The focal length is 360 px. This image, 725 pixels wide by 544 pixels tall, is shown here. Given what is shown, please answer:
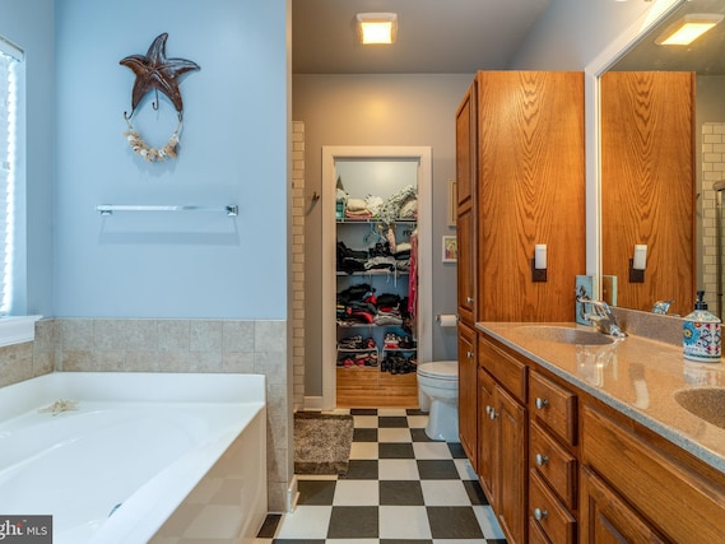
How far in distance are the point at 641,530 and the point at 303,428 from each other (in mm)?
2078

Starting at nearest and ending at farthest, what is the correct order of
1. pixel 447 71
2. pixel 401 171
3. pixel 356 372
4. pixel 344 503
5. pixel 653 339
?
pixel 653 339
pixel 344 503
pixel 447 71
pixel 356 372
pixel 401 171

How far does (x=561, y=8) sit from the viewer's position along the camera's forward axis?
1943 millimetres

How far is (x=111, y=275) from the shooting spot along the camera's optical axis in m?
1.78

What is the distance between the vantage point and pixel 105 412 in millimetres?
1588

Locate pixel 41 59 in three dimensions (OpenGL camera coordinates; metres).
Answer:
(-1.48, 0.98, -1.71)

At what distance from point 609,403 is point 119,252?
2.02m

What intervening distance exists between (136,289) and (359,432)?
1.64m

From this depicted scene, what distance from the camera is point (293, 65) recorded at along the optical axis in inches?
107

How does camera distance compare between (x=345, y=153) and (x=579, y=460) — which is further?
(x=345, y=153)

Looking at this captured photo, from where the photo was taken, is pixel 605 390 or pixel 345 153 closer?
pixel 605 390

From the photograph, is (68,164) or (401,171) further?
(401,171)

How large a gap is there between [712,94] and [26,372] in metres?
2.84

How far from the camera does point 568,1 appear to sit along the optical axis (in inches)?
73.6

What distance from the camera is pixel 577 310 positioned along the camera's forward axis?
1.71 metres

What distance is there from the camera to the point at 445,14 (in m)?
2.17

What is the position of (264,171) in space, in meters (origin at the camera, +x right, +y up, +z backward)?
(-0.46, 0.48, -1.72)

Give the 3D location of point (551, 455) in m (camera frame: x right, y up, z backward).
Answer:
(0.55, -0.54, -1.04)

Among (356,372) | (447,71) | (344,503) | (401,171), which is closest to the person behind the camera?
(344,503)

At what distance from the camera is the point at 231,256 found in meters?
1.74

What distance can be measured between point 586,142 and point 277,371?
6.06 feet

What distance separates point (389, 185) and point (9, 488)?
3.85m

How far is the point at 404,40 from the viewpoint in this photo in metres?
2.41
